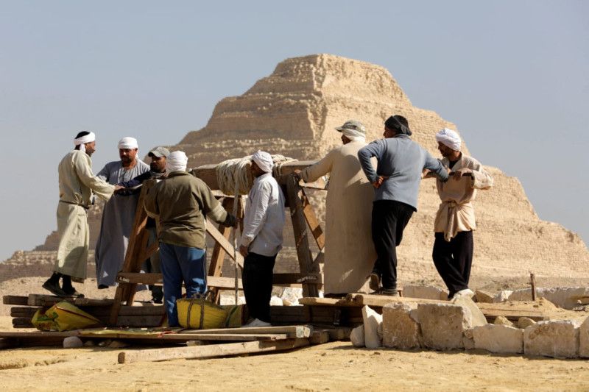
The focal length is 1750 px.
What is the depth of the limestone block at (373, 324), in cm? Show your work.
Edge pixels: (367, 305), (371, 348)
Actual size ≈ 29.0 cm
Size in pixels = √((371 - 367)² + (348 - 305)²) = 43 px
Distance = focal length × actual size / size in pixels = 1750 × 29.0 / 43 = 1180.2 cm
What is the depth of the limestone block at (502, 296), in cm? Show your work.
Edge pixels: (494, 294), (513, 291)
Actual size ≈ 26.2 cm
Size in pixels = √((513 - 494)² + (294 - 291)²) = 19 px
Distance = focal length × actual size / size in pixels = 1750 × 26.2 / 19 = 2413.2 cm
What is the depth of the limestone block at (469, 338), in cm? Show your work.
Edge pixels: (467, 329), (470, 349)
Actual size ≈ 13.2 cm
Size in pixels = √((470 - 467)² + (349 - 329)²) = 20 px
Distance = focal length × actual size / size in pixels = 1750 × 13.2 / 20 = 1155.0 cm
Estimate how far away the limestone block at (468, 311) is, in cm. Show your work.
Edge pixels: (456, 295), (473, 328)
Actual size ≈ 24.5 cm
Size in pixels = √((473 - 456)² + (328 - 295)²) = 37 px
Distance = focal length × actual size / size in pixels = 1750 × 24.5 / 37 = 1158.8 cm
